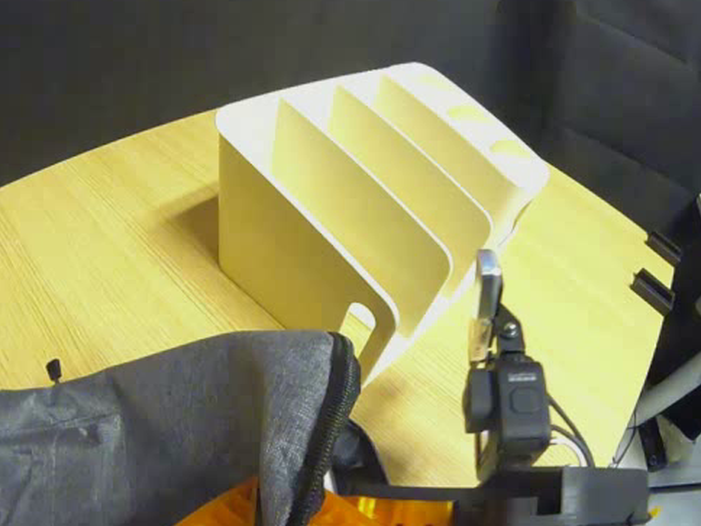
<question>Quick one: depth of the spot at (449,360)? I need it in cm.</question>
<answer>46.6</answer>
<question>how far away is the spot at (125,16) from the camera in this shot
I need it in cm.</question>
<answer>43.5</answer>
<question>In this photo, does the spot at (251,247) lie less than 30 centimetres from the point the shot was taken from? (yes/no)</question>
<answer>No</answer>
<question>What is the true 3D distance from the spot at (36,148) to the spot at (206,120)? I need it in cm.</question>
<answer>27.7</answer>
<question>Which is nearer in depth, the spot at (36,148) or the spot at (553,209)?</question>
<answer>spot at (36,148)</answer>
<question>Can you measure the spot at (125,16) to the spot at (449,360)? I need it in cm.</question>
<answer>57.9</answer>
<question>In this picture, how far from the camera is the spot at (493,105)? I need it in cm.</question>
<answer>107.9</answer>
